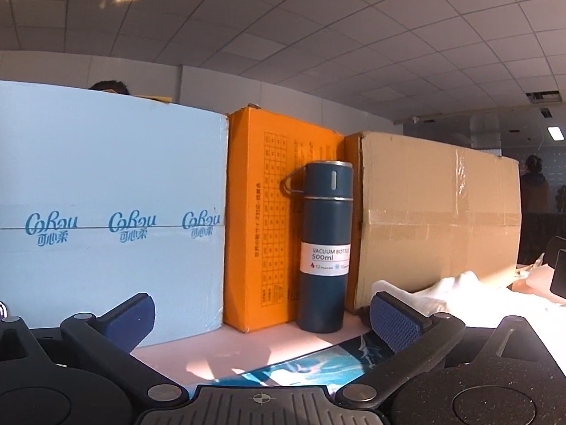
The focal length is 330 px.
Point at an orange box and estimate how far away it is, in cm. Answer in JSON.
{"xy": [266, 219], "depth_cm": 42.3}
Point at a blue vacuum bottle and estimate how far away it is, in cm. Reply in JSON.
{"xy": [324, 246], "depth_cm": 40.8}
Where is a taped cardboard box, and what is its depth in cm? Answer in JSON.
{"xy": [440, 219], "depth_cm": 50.2}
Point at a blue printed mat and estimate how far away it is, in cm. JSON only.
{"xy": [306, 371], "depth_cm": 30.4}
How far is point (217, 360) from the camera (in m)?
0.327
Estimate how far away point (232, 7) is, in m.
2.666
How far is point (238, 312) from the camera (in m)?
0.410
